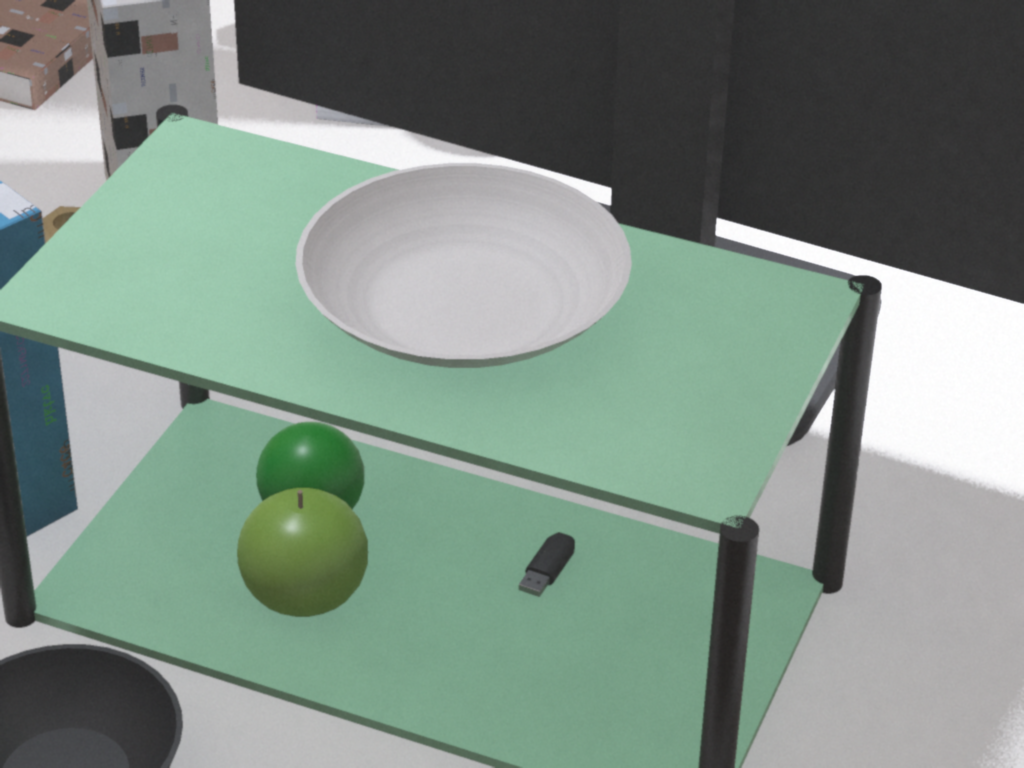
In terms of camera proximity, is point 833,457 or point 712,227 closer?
point 833,457

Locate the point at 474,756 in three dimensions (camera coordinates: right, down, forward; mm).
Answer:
(-18, 179, 1211)

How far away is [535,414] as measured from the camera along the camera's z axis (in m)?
1.115

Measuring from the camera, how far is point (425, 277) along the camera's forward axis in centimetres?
118.6

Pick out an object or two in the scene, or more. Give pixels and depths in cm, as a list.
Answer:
- bowl [463,263]: 119.6 cm
- ball [311,462]: 129.5 cm

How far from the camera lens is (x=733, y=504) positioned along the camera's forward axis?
42.13 inches

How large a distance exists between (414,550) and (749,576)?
0.295 meters

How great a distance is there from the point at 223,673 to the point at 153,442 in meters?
0.191

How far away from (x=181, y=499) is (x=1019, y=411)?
0.472m

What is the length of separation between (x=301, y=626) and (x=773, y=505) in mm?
268

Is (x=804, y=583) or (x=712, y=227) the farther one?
(x=712, y=227)

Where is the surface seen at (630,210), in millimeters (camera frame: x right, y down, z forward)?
(66, -97, 1411)

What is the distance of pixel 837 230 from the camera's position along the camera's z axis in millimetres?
1389

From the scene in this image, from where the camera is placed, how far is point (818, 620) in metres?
1.293

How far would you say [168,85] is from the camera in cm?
146.4

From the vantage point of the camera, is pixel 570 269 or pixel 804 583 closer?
pixel 570 269

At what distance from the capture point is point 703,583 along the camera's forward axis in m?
1.304

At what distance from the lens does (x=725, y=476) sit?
3.557 ft
